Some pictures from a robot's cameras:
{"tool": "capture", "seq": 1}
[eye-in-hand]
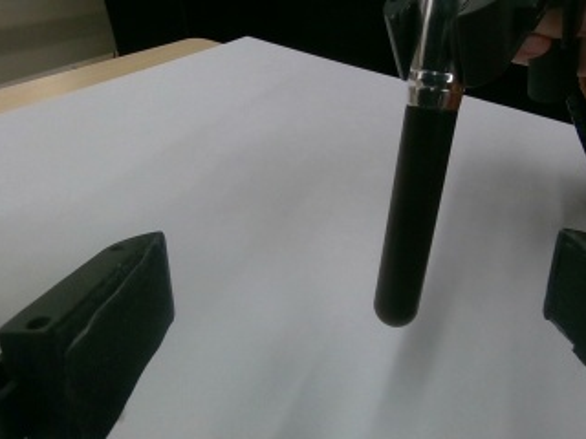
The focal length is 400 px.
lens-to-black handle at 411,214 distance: 12.6 centimetres
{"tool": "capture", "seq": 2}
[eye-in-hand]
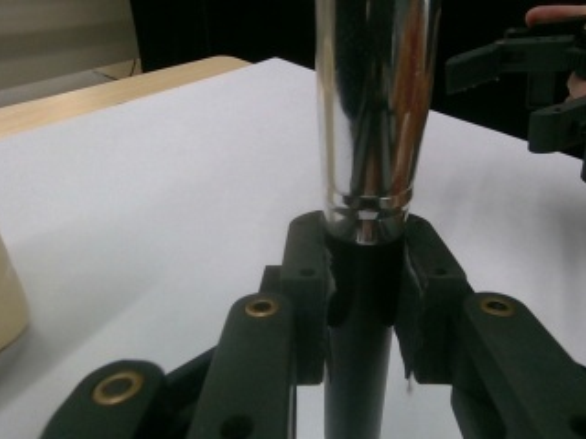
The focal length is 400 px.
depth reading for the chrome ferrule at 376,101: 6.3 centimetres
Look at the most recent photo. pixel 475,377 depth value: 5.7 centimetres
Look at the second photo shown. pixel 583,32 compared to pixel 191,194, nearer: pixel 583,32
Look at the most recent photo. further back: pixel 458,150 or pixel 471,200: pixel 458,150
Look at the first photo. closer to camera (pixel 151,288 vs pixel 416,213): pixel 151,288
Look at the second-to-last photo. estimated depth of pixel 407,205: 12.6 centimetres
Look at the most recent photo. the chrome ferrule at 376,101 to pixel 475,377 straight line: 4.5 centimetres
